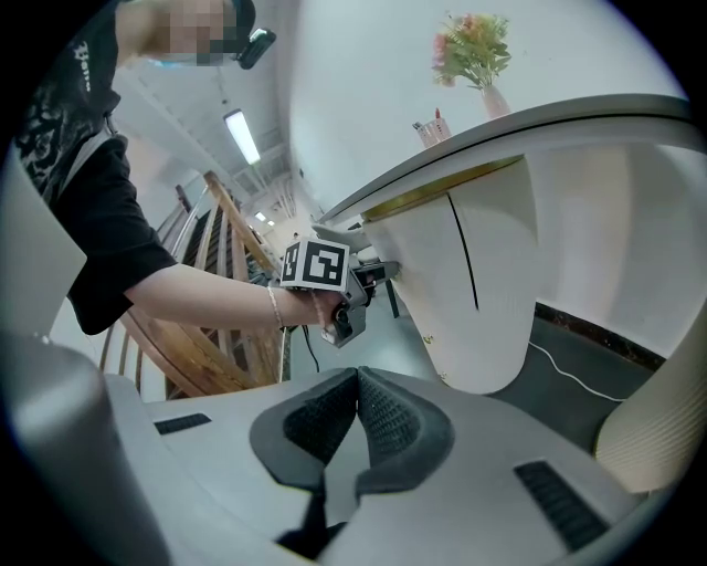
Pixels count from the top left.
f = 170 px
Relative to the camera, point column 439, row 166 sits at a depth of 4.4 inches.
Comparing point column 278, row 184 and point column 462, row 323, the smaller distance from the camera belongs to point column 462, row 323.
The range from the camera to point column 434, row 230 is 8.9 inches.
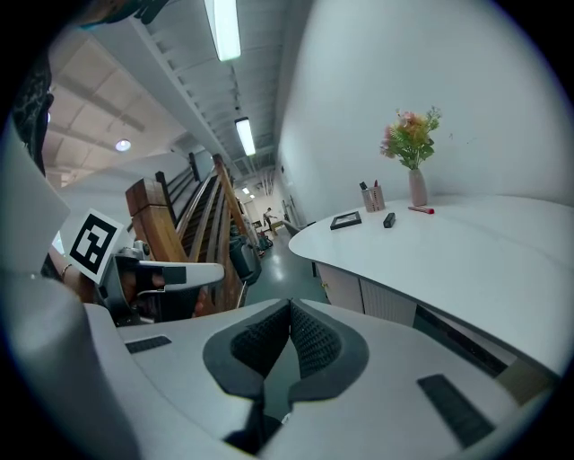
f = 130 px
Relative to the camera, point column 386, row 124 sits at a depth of 19.2 inches.
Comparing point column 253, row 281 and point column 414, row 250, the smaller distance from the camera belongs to point column 414, row 250.
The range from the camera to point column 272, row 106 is 74.0 inches.
